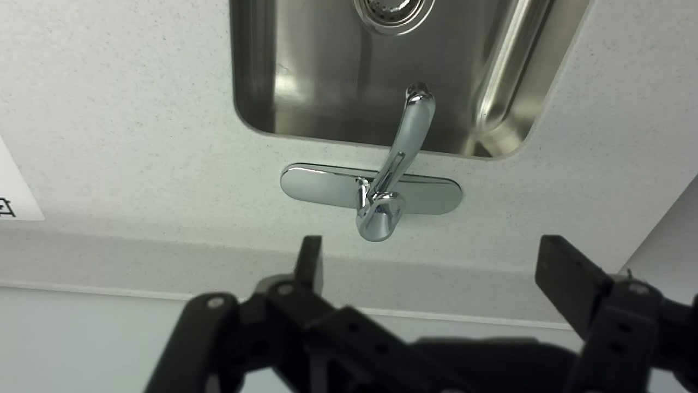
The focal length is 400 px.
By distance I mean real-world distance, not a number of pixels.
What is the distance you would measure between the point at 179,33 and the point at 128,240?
34.8 centimetres

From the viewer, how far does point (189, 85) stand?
1.581ft

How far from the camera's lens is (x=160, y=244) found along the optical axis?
0.63 metres

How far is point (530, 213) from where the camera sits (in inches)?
23.41

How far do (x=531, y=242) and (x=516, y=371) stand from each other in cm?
60.1

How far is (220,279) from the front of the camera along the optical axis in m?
0.58

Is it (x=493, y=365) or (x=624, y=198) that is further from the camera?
(x=624, y=198)

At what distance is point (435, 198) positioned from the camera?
568 millimetres

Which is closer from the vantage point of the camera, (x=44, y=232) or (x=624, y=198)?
(x=624, y=198)

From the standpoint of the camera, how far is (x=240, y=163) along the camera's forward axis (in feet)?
1.79

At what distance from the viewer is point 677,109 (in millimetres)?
494

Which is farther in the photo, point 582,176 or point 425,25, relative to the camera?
point 425,25

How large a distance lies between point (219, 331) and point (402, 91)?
59.4 centimetres

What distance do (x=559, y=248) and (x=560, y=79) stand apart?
0.40 meters

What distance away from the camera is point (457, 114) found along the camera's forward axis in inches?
25.66

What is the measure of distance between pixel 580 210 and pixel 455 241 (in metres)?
0.19

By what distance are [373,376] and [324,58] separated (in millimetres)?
596

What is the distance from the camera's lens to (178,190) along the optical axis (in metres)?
0.57

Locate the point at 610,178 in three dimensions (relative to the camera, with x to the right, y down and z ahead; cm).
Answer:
(36.2, -2.7, 55.7)

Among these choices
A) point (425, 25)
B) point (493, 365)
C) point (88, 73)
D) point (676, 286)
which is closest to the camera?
point (493, 365)

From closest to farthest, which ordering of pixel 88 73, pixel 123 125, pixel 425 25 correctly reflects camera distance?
pixel 88 73 → pixel 123 125 → pixel 425 25

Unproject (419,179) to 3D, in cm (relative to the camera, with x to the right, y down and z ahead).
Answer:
(9.5, -2.4, 55.3)

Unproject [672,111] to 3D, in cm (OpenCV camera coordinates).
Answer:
(39.9, -10.7, 49.6)
